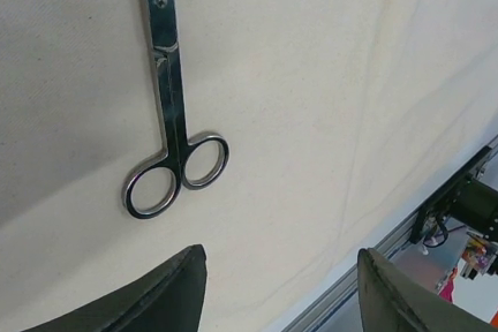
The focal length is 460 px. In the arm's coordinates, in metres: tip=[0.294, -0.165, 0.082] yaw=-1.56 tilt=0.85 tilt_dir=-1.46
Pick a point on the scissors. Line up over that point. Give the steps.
Scissors: at (179, 146)
Spot straight below the gripper: (162, 165)
Gap right in the picture ~ 0.009 m
Gap up in the picture ~ 0.004 m
Picture right, in the arm's axes = (cos(yaw), sin(yaw)) = (cos(-1.56), sin(-1.56)) = (0.011, -1.000)
Picture up, in the arm's axes = (-sin(yaw), cos(yaw)) = (1.000, 0.011)
Move = gap right * picture right + gap up * picture up = 0.009 * (0.011, -1.000) + 0.004 * (1.000, 0.011) = (0.004, -0.009) m
Target = tip + move = (0.294, -0.165) + (0.004, -0.009) = (0.298, -0.174) m
Distance to move = sqrt(0.004**2 + (-0.009)**2) = 0.010 m
Lined up before the move (within 0.02 m)? 0.010 < 0.02, so yes
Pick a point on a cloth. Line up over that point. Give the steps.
Cloth: at (355, 51)
Spot straight below the gripper: (162, 165)
Gap right in the picture ~ 0.128 m
Gap up in the picture ~ -0.001 m
Picture right, in the arm's axes = (cos(yaw), sin(yaw)) = (cos(-1.56), sin(-1.56)) = (0.011, -1.000)
Picture up, in the arm's axes = (-sin(yaw), cos(yaw)) = (1.000, 0.011)
Move = gap right * picture right + gap up * picture up = 0.128 * (0.011, -1.000) + (-0.001) * (1.000, 0.011) = (0.000, -0.128) m
Target = tip + move = (0.294, -0.165) + (0.000, -0.128) = (0.294, -0.293) m
Distance to move = sqrt(0.000**2 + (-0.128)**2) = 0.128 m
Lined up before the move (within 0.02 m)? 0.128 >= 0.02, so no
